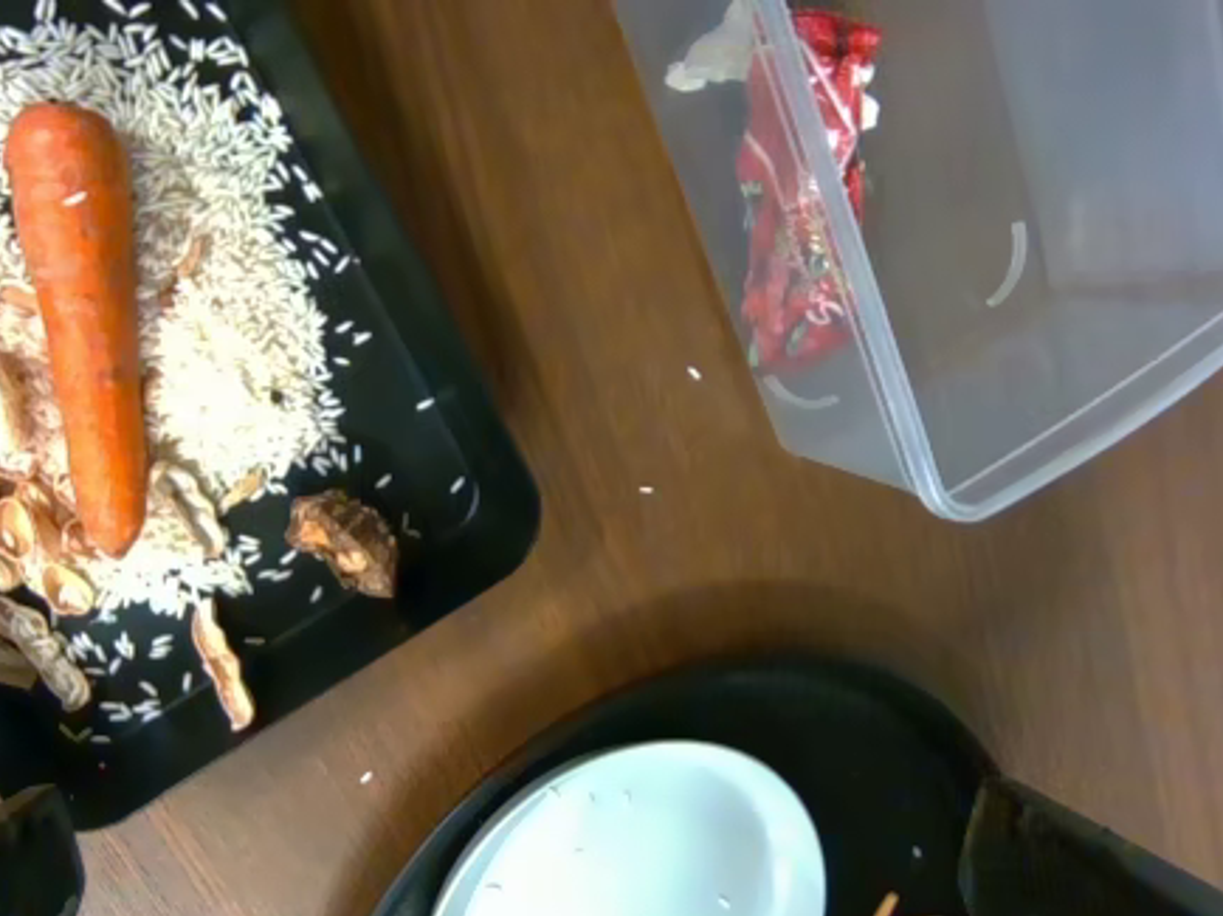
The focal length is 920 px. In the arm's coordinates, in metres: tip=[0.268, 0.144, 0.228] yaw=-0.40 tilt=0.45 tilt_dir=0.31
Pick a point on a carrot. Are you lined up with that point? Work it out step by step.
Carrot: at (66, 153)
Going straight down, the gripper lands at: (290, 499)
Error right in the picture ≈ -0.060 m
Error up in the picture ≈ 0.103 m
Picture right, in the arm's axes = (cos(yaw), sin(yaw)) = (cos(-0.40), sin(-0.40)) = (0.921, -0.389)
Picture up, in the arm's axes = (-sin(yaw), cos(yaw)) = (0.389, 0.921)
Move = error right × picture right + error up × picture up = -0.060 × (0.921, -0.389) + 0.103 × (0.389, 0.921) = (-0.015, 0.118) m
Goal = tip + move = (0.268, 0.144) + (-0.015, 0.118) = (0.253, 0.262) m
Distance to move = √((-0.015)² + 0.118²) = 0.119 m
Lined up (within 0.02 m)? 0.119 ≥ 0.02, so no
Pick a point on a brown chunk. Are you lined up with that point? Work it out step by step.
Brown chunk: at (342, 534)
Going straight down, the gripper lands at: (290, 499)
Error right in the picture ≈ 0.015 m
Error up in the picture ≈ -0.010 m
Picture right, in the arm's axes = (cos(yaw), sin(yaw)) = (cos(-0.40), sin(-0.40)) = (0.921, -0.389)
Picture up, in the arm's axes = (-sin(yaw), cos(yaw)) = (0.389, 0.921)
Move = error right × picture right + error up × picture up = 0.015 × (0.921, -0.389) + (-0.010) × (0.389, 0.921) = (0.010, -0.015) m
Goal = tip + move = (0.268, 0.144) + (0.010, -0.015) = (0.278, 0.129) m
Distance to move = √(0.010² + (-0.015)²) = 0.018 m
Lined up (within 0.02 m)? 0.018 < 0.02, so yes
